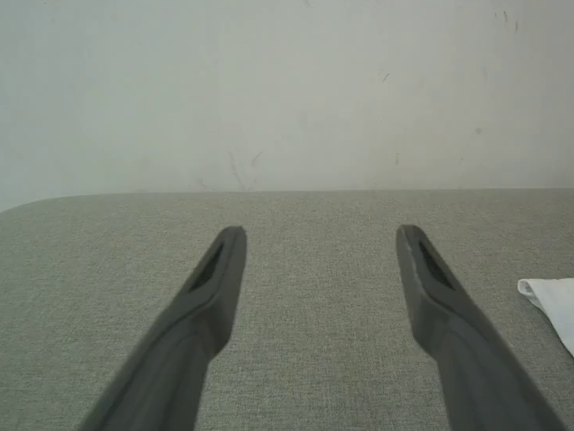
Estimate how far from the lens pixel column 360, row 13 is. about 49.0 cm
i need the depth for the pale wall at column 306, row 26 about 50.6 cm
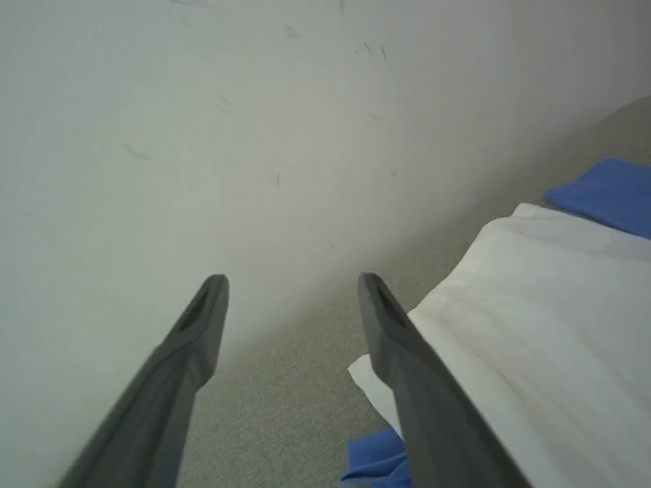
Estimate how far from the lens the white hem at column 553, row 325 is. about 27.8 cm
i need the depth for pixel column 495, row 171 about 52.9 cm
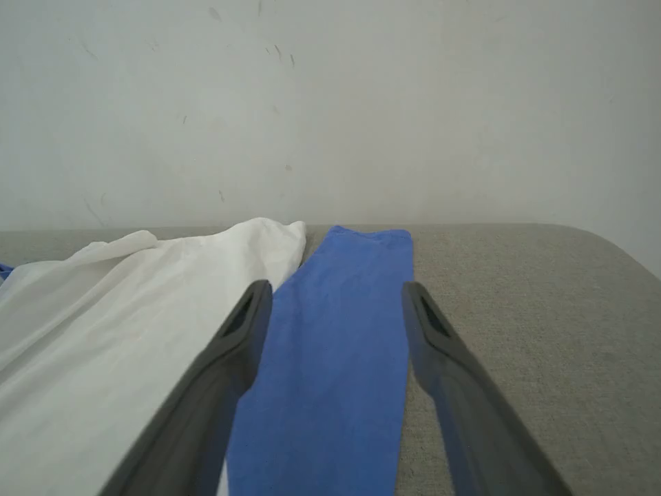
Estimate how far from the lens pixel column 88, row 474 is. about 18.7 cm
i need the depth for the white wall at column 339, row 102 about 48.7 cm
